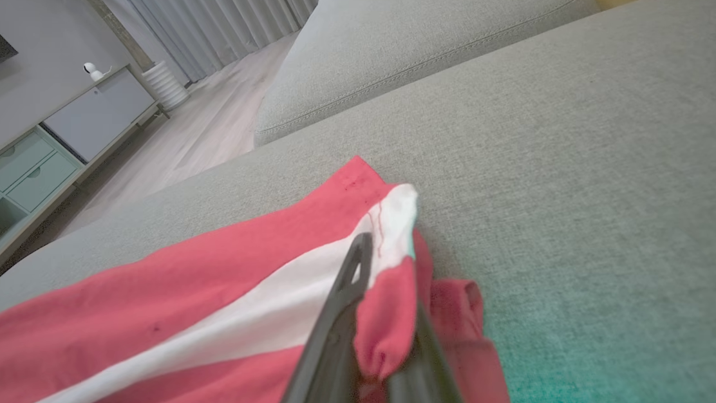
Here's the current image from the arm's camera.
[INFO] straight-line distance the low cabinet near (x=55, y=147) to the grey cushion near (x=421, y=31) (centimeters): 234.5
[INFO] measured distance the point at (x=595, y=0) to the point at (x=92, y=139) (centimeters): 264.7
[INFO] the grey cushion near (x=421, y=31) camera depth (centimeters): 46.1
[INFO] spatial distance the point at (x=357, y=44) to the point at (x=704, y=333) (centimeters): 53.6
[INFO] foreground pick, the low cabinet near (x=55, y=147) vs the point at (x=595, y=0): point at (x=595, y=0)
